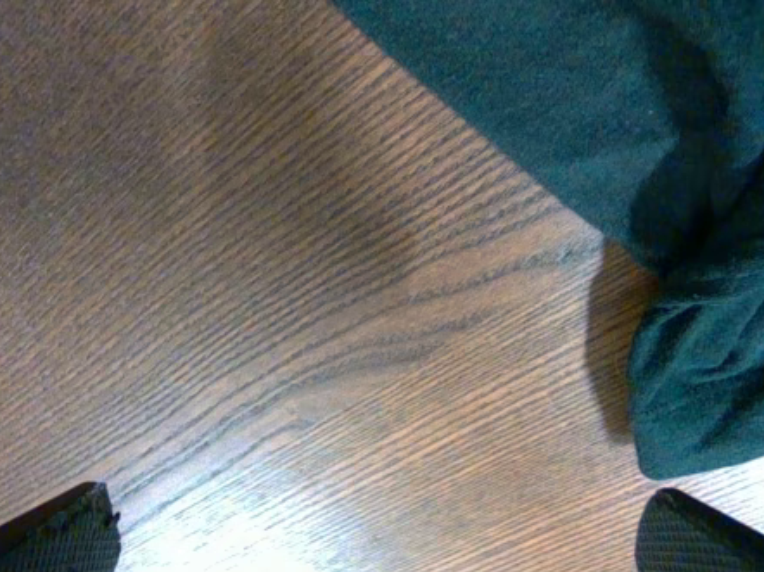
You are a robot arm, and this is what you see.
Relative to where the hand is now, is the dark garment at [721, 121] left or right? right
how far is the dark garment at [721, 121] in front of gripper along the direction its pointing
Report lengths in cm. 4.7cm
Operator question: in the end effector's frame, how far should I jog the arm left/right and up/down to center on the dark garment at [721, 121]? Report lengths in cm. right by 6.9cm, up by 5.9cm
